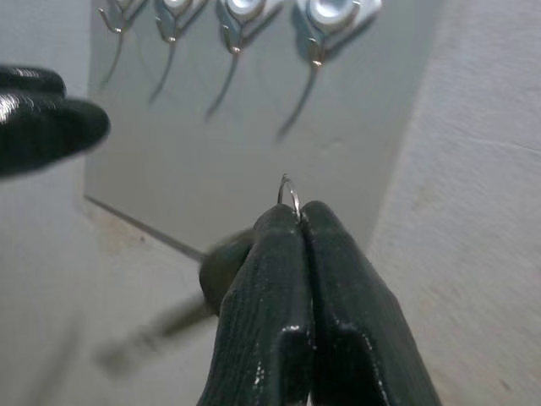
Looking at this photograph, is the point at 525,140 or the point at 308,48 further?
the point at 308,48

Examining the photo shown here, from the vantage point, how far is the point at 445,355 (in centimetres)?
21.3

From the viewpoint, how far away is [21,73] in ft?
0.57

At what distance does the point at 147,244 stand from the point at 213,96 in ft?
0.51

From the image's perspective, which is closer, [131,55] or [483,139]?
[483,139]

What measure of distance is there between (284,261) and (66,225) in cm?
39.6

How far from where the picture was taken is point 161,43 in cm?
27.3

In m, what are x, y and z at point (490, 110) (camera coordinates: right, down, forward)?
(0.117, -0.047, 0.181)

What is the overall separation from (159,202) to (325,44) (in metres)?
0.19

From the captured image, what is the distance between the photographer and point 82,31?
31.7 cm

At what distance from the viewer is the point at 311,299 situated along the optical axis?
63 millimetres

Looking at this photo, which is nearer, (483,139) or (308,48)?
(483,139)

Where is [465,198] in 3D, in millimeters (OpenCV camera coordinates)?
(111, 0, 194)

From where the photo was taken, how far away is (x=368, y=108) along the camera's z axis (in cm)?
20.8

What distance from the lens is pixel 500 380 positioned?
20.1cm

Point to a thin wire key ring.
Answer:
(289, 194)

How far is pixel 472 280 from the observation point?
199mm

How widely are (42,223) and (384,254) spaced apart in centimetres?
39.6
